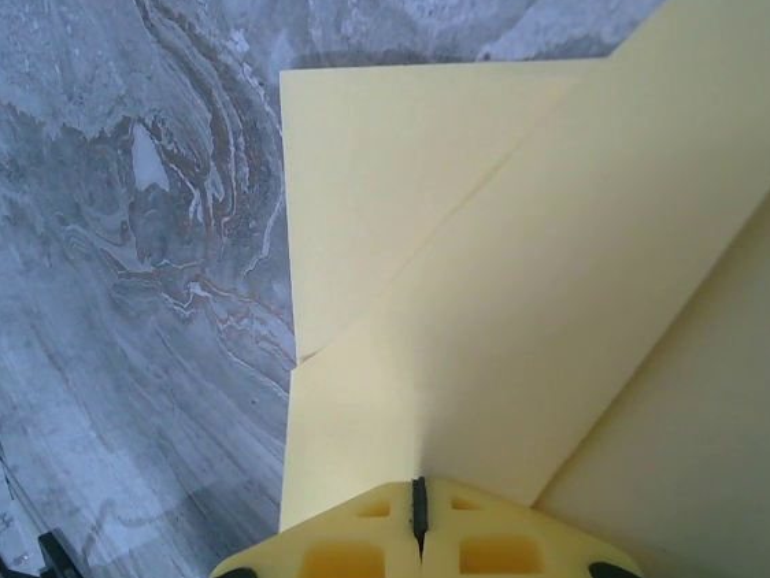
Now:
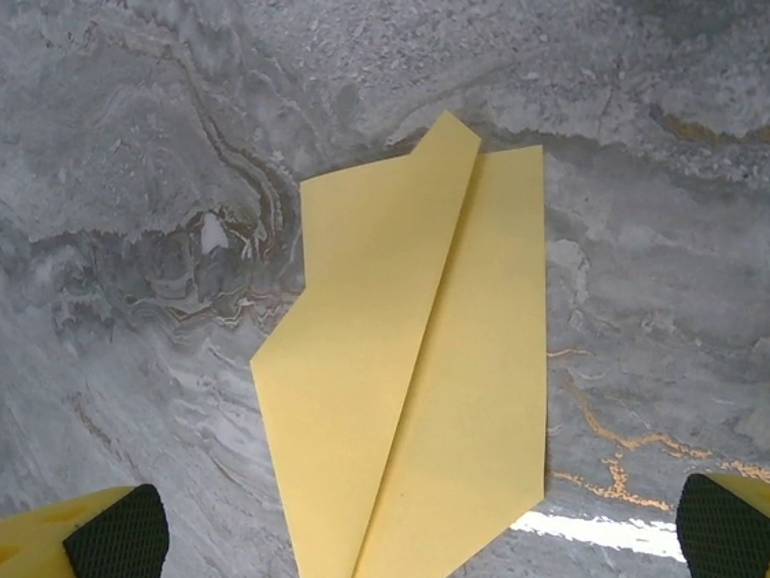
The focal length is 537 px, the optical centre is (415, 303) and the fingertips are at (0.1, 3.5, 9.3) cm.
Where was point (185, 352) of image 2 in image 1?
[129, 321]
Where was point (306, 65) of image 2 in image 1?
out of view
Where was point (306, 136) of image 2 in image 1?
[291, 7]
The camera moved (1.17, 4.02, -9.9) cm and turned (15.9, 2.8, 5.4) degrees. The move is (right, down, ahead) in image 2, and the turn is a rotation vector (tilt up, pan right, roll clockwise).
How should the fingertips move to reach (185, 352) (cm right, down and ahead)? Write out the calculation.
In image 1: (129, 321)
Lens distortion: small
Corrected for the turn = (129, 321) rotated by (-15.9, -2.8, -5.4) degrees = (87, 510)
Parallax in y = 510 - 352 = 158 px
Pixels from centre = 510 - 303 = 207 px
Depth = (focal length · move down - pixels from centre · move ahead) / parallax = (537 · 4.02 - 207 · (-9.9)) / 158 = (2158.74 - (-2049.3)) / 158 = 4208.04 / 158 = 26.6 cm
Right of the camera = (x - centre x) · depth / focal length = (185 - 415) · 26.6 / 537 = -11.4 cm
Down from the camera = (y - centre y) · depth / focal length = (352 - 303) · 26.6 / 537 = 2.4 cm
Offset = (right, down, depth) - fingertips = (-11.4, 2.4, 26.6) - (0.1, 3.5, 9.3) = (-11.5, -1.1, 17.3) cm
Between the fingers? no
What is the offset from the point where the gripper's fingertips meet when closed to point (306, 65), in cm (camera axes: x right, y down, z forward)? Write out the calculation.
In image 1: out of view, so can't triangulate
Depth by eye ≈ 19.2 cm
Right of the camera = (x - centre x) · depth / focal length = (306 - 415) · 19.2 / 537 = -3.9 cm
Down from the camera = (y - centre y) · depth / focal length = (65 - 303) · 19.2 / 537 = -8.5 cm
Offset = (right, down, depth) - fingertips = (-3.9, -8.5, 19.2) - (0.1, 3.5, 9.3) = (-4.0, -12.0, 9.9) cm
Between the fingers? no
